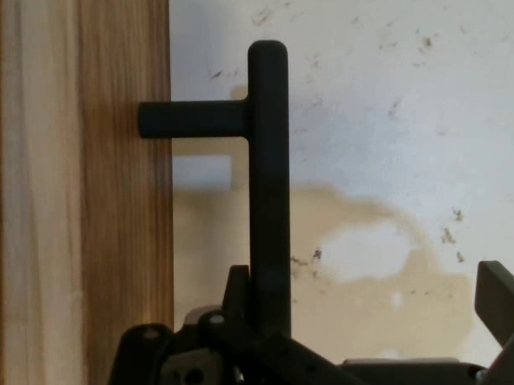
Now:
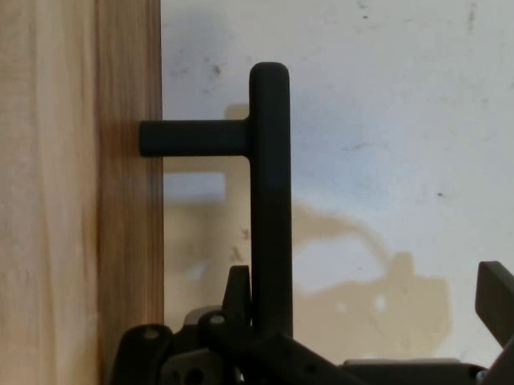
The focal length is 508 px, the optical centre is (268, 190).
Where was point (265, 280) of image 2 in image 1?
moved
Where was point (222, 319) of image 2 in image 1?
on the gripper
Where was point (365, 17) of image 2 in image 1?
out of view
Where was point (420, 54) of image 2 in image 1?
out of view
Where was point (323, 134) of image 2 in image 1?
out of view
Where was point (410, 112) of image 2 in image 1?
out of view
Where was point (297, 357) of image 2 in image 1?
on the gripper
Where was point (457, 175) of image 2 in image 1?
out of view
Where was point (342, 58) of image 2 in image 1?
out of view
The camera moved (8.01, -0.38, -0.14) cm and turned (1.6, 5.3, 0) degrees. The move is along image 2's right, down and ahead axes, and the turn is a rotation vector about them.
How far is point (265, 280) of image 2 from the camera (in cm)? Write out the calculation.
Same point in image 1: it moved, so can't triangulate
Depth ≈ 18.7 cm
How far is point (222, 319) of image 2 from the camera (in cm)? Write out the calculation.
Same point in image 1: it moves with the camera, so can't triangulate
Depth ≈ 12.9 cm
